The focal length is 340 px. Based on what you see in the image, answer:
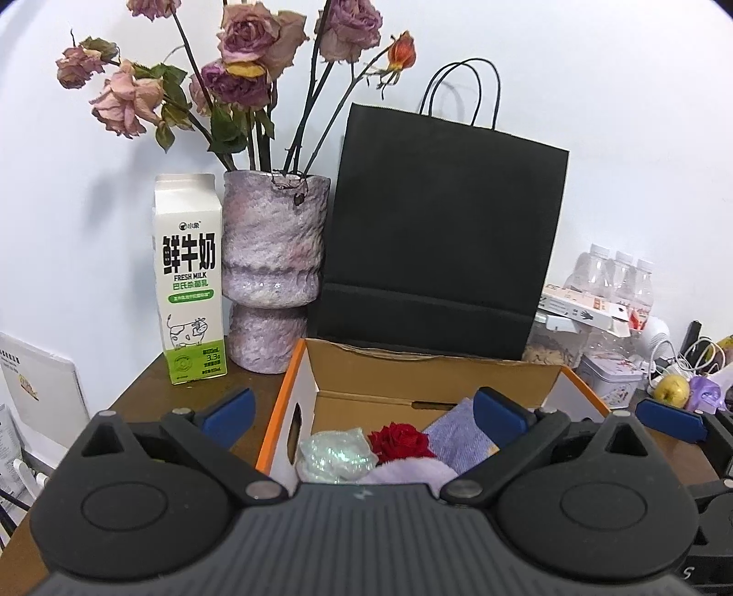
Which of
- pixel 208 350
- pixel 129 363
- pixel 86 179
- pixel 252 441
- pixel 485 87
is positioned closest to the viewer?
pixel 252 441

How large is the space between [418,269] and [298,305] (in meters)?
0.137

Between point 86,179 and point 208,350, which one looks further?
point 86,179

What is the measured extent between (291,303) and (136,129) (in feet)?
0.793

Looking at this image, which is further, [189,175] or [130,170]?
[130,170]

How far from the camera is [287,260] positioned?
0.348m

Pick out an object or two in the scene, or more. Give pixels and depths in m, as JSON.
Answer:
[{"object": "cardboard box", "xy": [430, 374], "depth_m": 0.371}]

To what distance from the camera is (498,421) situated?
0.113 metres

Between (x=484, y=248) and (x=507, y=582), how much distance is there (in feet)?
1.149

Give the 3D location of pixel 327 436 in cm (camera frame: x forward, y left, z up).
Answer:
(24.1, 2.7, -9.7)

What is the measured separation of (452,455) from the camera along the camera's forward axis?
10.57 inches

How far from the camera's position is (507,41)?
1.172ft

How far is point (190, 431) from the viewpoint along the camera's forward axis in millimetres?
79

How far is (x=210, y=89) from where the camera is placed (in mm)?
224

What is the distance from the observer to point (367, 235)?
355 millimetres

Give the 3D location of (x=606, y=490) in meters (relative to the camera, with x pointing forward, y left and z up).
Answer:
(0.048, -0.049, -0.037)

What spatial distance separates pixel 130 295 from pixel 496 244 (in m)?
0.565

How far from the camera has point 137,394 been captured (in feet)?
1.030
